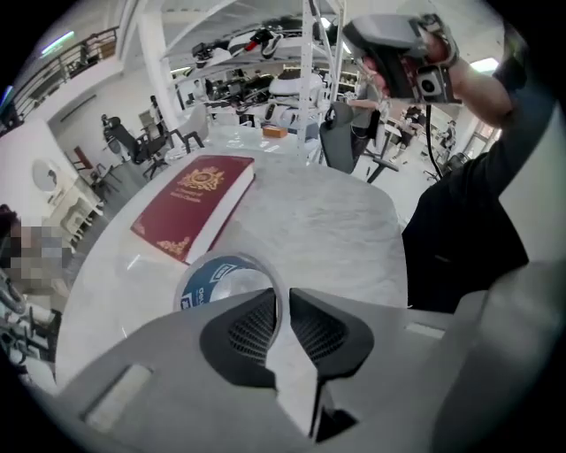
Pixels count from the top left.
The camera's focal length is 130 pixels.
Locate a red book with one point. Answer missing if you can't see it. 195,204
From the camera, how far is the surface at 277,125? 0.785 metres
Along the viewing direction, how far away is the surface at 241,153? 0.379 metres
